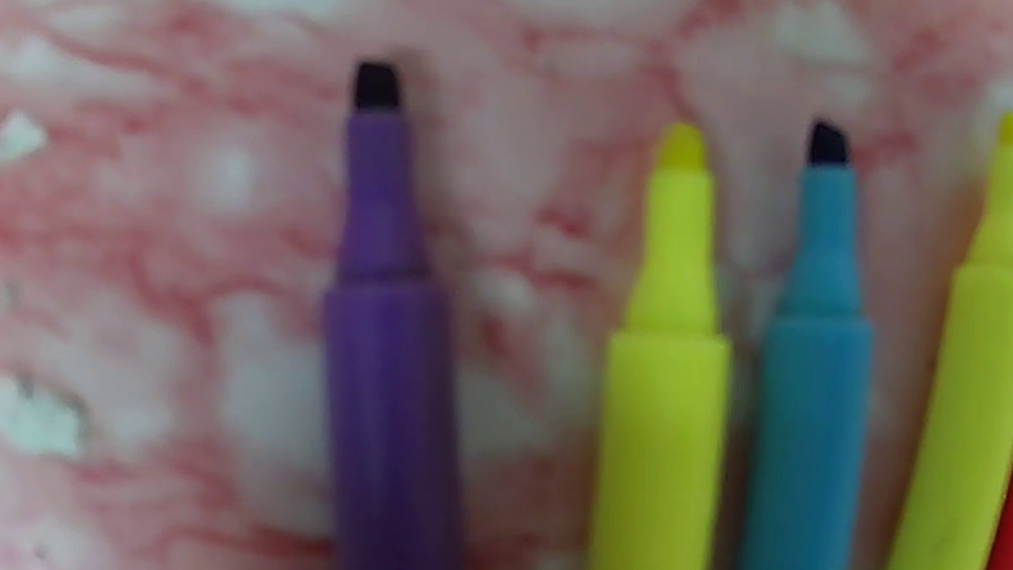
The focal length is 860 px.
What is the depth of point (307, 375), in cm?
10.2
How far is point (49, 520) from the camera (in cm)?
9.7
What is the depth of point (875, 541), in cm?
10.8
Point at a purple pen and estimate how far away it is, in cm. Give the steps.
Location: (392, 442)
Opposite edges: (334, 501), (462, 494)
Size in the image = √((462 - 334)² + (501 - 494)²) = 128 px
Physical size ≈ 1.4 cm
Depth = focal length × physical size / size in the image = 860 × 1.4 / 128 = 9.4 cm
